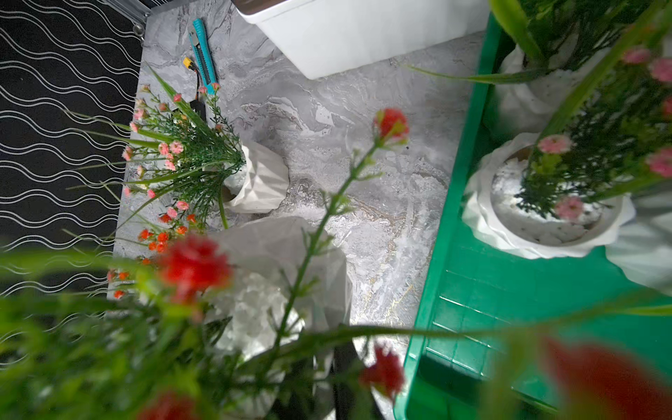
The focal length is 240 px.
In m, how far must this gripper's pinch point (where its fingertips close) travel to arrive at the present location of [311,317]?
0.016

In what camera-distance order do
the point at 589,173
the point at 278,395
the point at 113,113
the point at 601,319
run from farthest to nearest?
the point at 113,113, the point at 601,319, the point at 589,173, the point at 278,395

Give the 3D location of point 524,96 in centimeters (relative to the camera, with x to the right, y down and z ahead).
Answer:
(15.1, -7.8, 17.9)

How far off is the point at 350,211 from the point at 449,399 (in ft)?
0.691

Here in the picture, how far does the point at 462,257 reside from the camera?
25.1cm

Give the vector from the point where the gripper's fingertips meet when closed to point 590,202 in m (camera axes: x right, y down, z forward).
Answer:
(0.140, -0.052, 0.030)

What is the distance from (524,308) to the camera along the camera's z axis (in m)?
0.228

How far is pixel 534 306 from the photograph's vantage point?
225 millimetres

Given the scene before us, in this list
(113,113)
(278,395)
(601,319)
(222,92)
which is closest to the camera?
(278,395)

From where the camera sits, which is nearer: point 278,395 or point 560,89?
point 278,395

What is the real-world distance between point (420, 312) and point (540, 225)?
0.372ft

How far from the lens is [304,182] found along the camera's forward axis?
33.3 centimetres

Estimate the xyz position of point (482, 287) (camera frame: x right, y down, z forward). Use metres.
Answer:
(0.161, 0.078, 0.242)

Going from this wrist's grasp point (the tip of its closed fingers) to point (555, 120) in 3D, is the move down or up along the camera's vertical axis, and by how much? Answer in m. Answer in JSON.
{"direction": "up", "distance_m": 0.095}

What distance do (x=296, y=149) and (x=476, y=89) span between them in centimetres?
22.1

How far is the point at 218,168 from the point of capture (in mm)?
281

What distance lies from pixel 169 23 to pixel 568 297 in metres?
0.749

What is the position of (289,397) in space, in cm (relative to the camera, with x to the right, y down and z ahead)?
(-1.0, 4.6, 6.1)

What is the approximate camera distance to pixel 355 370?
6.9cm

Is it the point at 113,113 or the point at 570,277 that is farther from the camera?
the point at 113,113

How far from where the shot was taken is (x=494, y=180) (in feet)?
0.618

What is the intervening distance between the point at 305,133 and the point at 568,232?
0.950 ft

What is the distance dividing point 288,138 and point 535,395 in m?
0.385

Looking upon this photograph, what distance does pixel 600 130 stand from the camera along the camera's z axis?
4.80 inches

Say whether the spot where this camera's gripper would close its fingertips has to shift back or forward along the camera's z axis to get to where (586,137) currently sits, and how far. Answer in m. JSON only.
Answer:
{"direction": "forward", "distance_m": 0.032}

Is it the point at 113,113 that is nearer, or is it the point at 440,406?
the point at 440,406

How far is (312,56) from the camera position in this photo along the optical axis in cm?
28.4
